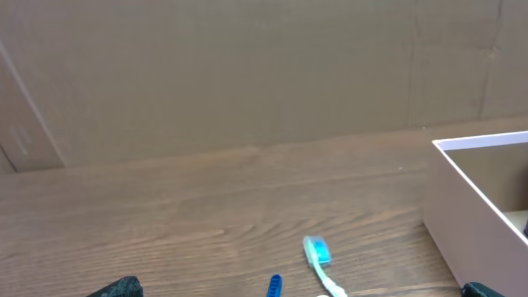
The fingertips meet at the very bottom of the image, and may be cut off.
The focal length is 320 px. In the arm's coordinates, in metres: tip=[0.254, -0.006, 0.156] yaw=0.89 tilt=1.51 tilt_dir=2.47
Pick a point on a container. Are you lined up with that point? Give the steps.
Container: pixel (491, 259)
Going straight down, the gripper lands: below the image
Offset right in the image ≈ 0.130 m
Offset up in the image ≈ 0.109 m
Image right, in the arm's axes = (cos(yaw), sin(yaw)) = (cos(0.89), sin(0.89)) = (0.629, 0.777)
Image up, in the arm's axes = (-sin(yaw), cos(yaw)) = (-0.777, 0.629)
Move = offset right × image right + offset up × image up = 0.130 × (0.629, 0.777) + 0.109 × (-0.777, 0.629) = (-0.003, 0.170) m
Goal = tip + move = (0.254, -0.006) + (-0.003, 0.170) = (0.251, 0.164) m
Distance to move = √((-0.003)² + 0.170²) = 0.170 m
Lined up (within 0.02 m)? 0.170 ≥ 0.02, so no
